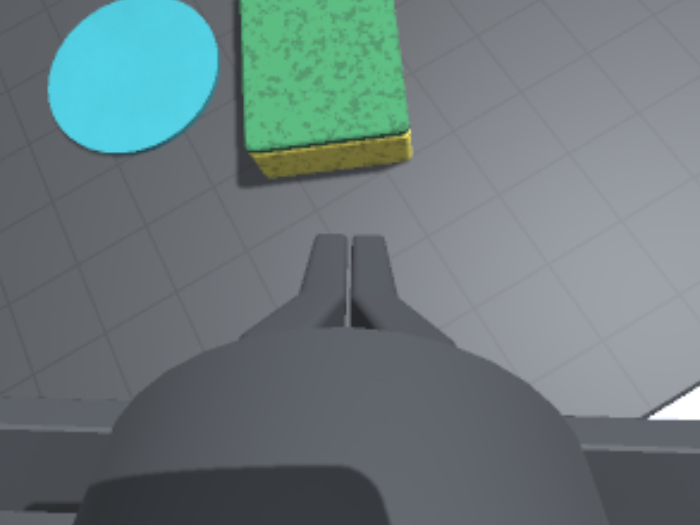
**the depth at pixel 118,184? Report lengths in centimetres. Reply in plain English.**
As far as I can tell, pixel 118,184 is 30.6 cm from the camera.

**What's the camera's distance to the coaster @ 134,75? Report lengths in centimetres. Reply in plain English.**
The distance between the camera and the coaster @ 134,75 comes out to 31.4 cm.

**At what distance from the camera does the sponge @ 321,53 appear? Report lengths in centimetres. Reply in plain English.**
The sponge @ 321,53 appears at a camera distance of 26.8 cm.

